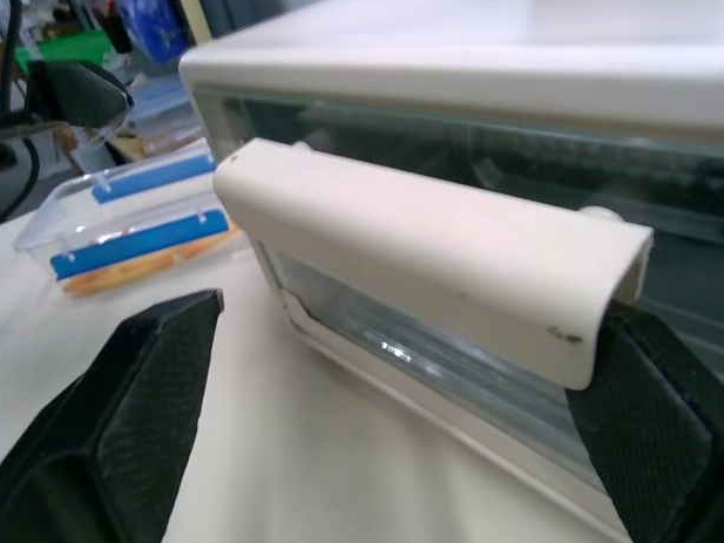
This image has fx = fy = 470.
I'm trying to tell which is farther from the camera, the food container seen at column 134, row 228 or the handle seen at column 426, row 251. -> the food container
how far away is the food container seen at column 134, row 228 from the handle seen at column 426, row 251 -> about 13.7 inches
Give me the range from the camera to the spot at column 383, row 202. -> about 4.2 inches
Is the spot at column 96, row 325 set back farther from the camera than the spot at column 35, row 75? -> yes
I need to know if the spot at column 565, row 344 is closer than 4.7 inches to the camera. -> yes
I'm trying to figure out if the spot at column 342, row 211 or the spot at column 560, row 251 is closer to the camera. Which? -> the spot at column 560, row 251
Camera-to-spot at column 624, row 257 range? -> about 2.9 inches
